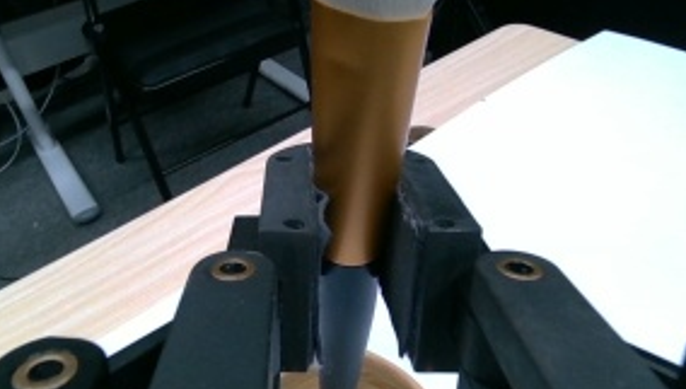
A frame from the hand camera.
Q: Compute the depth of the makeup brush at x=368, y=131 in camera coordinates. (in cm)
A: 8.6 cm
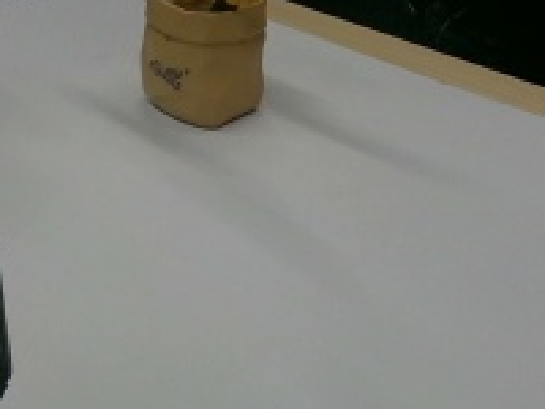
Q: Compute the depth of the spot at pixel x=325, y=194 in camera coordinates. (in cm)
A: 33.2 cm
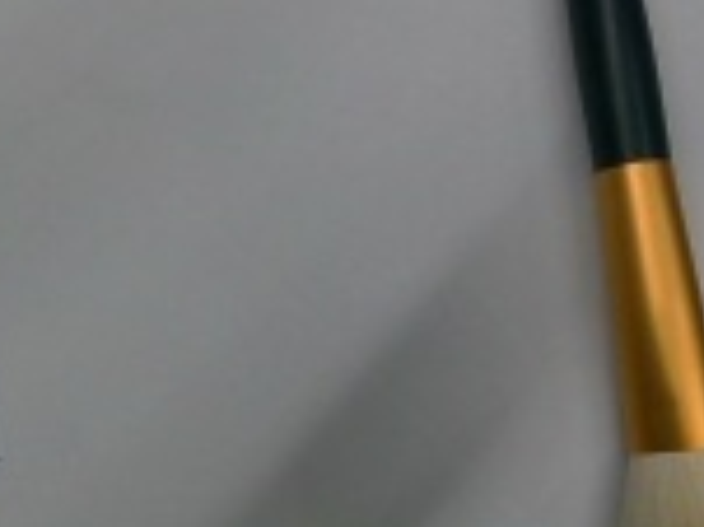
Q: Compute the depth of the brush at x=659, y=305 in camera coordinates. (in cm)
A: 15.8 cm
